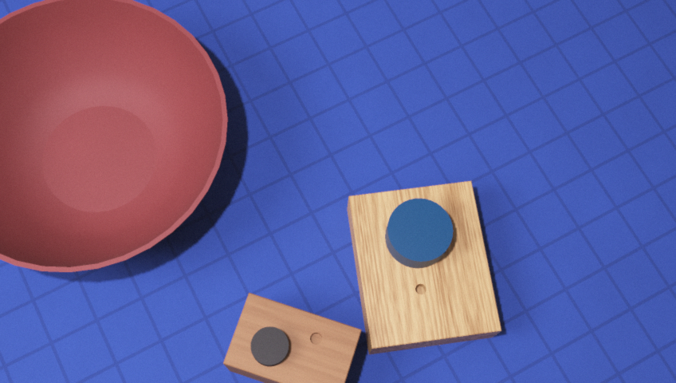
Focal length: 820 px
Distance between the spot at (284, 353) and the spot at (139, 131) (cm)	19.4
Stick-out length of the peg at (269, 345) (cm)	0.8
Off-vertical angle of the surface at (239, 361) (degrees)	90
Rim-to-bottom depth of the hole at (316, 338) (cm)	0.3
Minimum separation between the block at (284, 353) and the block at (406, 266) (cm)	0.5
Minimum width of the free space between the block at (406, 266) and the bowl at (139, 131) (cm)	8.6
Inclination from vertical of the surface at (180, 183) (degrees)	47
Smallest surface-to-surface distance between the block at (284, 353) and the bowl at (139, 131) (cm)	5.8
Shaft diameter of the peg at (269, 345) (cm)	2.2
